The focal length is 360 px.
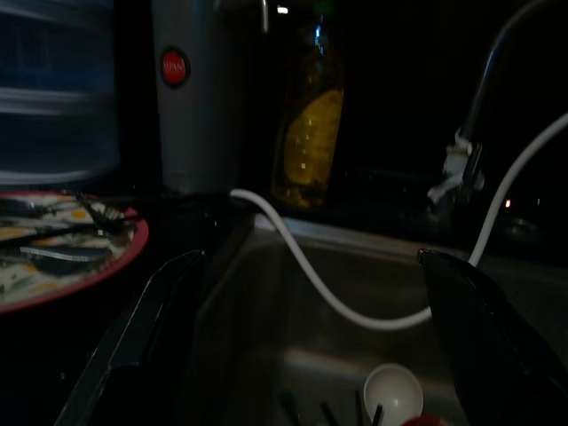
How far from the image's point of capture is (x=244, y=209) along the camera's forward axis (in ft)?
1.592

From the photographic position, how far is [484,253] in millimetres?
479

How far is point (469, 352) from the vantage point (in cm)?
8.1

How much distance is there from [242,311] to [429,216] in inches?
11.59

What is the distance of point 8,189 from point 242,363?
0.359 meters

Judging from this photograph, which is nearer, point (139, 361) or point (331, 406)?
point (139, 361)

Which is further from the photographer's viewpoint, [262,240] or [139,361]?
[262,240]

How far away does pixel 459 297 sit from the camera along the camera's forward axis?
0.087 m

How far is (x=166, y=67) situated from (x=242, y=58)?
0.095 meters

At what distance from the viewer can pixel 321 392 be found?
490 millimetres

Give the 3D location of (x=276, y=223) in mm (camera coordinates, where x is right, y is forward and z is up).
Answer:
(-12, 480, -24)

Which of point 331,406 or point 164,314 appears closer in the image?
point 164,314

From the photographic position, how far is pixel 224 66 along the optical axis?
0.446 meters

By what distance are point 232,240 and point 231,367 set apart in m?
0.161

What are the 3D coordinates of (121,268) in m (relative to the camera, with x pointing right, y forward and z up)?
(-0.123, 0.268, -0.048)

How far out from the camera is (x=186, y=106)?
0.455 meters

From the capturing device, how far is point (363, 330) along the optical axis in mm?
500
